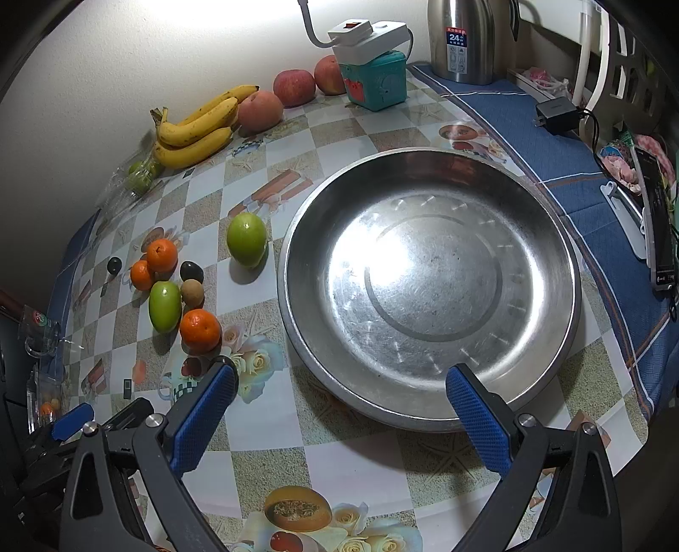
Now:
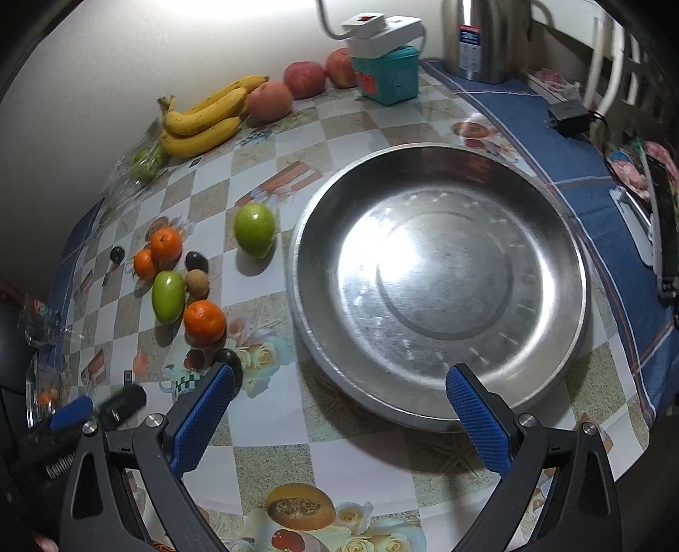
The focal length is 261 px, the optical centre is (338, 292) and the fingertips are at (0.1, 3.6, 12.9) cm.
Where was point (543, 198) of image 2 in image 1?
[531, 197]
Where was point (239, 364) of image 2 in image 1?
[235, 369]
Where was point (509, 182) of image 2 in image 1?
[497, 183]
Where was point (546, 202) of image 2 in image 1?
[534, 201]
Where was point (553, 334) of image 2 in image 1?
[544, 332]
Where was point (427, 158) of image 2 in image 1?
[413, 162]
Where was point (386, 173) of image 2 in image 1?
[374, 179]
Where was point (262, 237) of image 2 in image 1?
[254, 246]
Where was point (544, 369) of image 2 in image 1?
[535, 367]
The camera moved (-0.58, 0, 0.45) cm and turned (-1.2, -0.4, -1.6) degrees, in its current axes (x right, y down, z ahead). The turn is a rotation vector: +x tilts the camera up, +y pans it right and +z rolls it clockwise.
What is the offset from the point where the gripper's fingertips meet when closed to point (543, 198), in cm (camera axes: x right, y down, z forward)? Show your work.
Same point in image 1: (531, 197)
Lens distortion: too large to triangulate
Depth by eye ≈ 16.2 cm
Right of the camera ≈ 17.8 cm
Down from the camera ≈ -8.1 cm
From the fingertips = (right, down, depth) − fingertips = (17.8, -8.1, 16.2) − (0.1, 3.6, 12.9) = (17.7, -11.7, 3.3) cm
Between the fingers? no
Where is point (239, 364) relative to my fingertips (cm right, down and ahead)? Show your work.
Same point in image 1: (235, 369)
Lens distortion: small
With the camera's turn undone = (235, 369) rotated by (1.2, 0.4, 1.6) degrees = (236, 360)
Shift in y = 360 − 364 = -4 px, too small to triangulate
Depth by eye ≈ 18.7 cm
Right of the camera ≈ -7.7 cm
Down from the camera ≈ 5.6 cm
From the fingertips = (right, down, depth) − fingertips = (-7.7, 5.6, 18.7) − (0.1, 3.6, 12.9) = (-7.8, 2.0, 5.8) cm
Between the fingers? no
